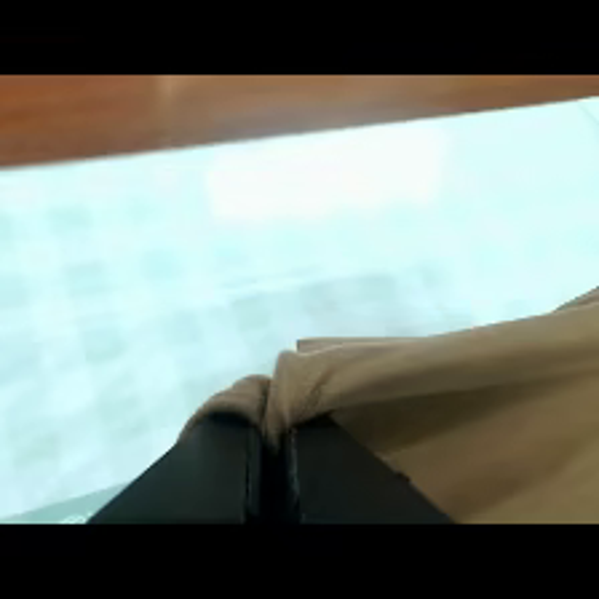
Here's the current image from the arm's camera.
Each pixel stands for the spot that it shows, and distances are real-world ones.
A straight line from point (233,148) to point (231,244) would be 0.134 m long.
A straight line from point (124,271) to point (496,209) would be 0.453 m long.
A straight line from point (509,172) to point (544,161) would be 0.062 m long.
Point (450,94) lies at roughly 0.874 m from the camera.
